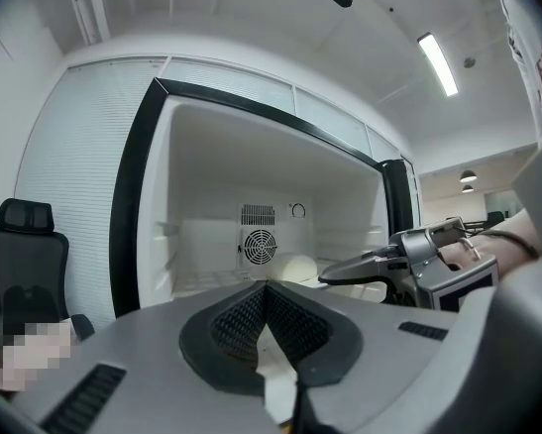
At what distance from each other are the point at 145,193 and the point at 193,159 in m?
0.11

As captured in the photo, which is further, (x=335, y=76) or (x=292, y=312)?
(x=335, y=76)

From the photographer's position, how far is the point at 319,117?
3.830 feet

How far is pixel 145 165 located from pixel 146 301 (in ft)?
0.31

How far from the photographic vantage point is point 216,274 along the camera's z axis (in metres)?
0.27

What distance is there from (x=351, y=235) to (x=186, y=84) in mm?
375

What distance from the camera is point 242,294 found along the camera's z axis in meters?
0.09

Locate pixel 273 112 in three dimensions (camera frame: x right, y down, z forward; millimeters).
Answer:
(4, -110, 137)

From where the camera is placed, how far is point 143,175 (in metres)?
0.08

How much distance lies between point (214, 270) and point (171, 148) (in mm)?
244

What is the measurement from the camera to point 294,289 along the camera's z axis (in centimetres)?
9.4

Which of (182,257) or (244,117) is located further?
(182,257)

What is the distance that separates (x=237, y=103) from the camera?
0.12 m

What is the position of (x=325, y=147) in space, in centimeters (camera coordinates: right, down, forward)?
(7.1, -8.9, 17.5)

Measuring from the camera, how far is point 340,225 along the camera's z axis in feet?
1.12

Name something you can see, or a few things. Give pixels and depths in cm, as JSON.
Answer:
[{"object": "fan grille", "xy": [259, 248], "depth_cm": 33.0}]

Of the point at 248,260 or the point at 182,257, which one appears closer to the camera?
the point at 182,257

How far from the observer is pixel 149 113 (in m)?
0.08
